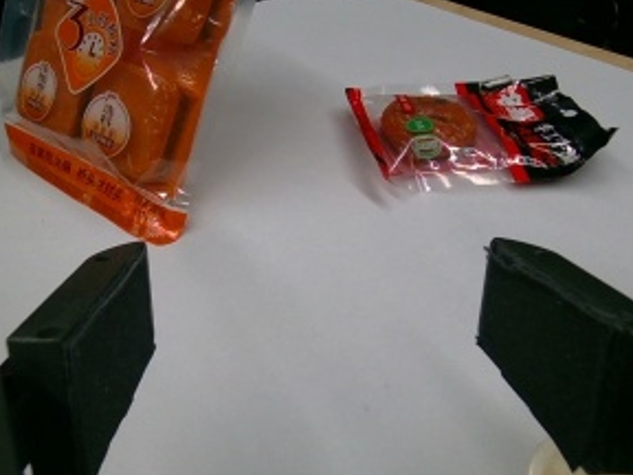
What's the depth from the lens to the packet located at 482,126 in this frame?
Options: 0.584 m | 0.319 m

0.319 m

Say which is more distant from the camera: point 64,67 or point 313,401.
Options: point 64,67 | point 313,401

point 64,67

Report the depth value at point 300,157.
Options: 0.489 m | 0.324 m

0.324 m

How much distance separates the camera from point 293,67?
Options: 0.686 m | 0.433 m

0.433 m

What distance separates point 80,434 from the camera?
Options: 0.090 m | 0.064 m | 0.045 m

0.064 m

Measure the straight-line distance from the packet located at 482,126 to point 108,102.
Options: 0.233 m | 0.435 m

0.233 m

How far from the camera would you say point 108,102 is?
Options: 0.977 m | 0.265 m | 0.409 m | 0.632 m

0.265 m

